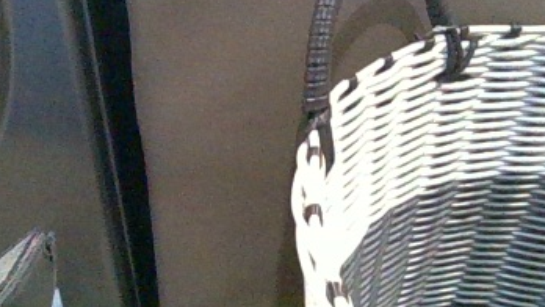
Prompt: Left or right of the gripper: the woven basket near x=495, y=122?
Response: Right

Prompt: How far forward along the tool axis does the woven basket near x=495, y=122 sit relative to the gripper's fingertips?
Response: About 276 mm

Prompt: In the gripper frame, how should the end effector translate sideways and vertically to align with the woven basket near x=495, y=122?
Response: Right 159 mm, then down 153 mm

